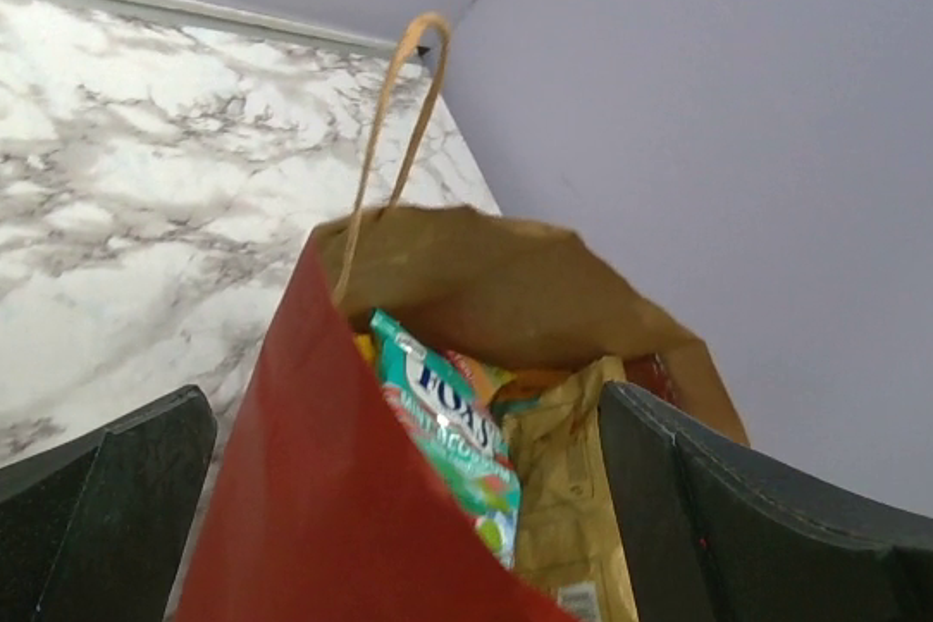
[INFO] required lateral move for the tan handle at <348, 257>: Left
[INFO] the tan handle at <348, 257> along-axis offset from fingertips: 12.1 cm
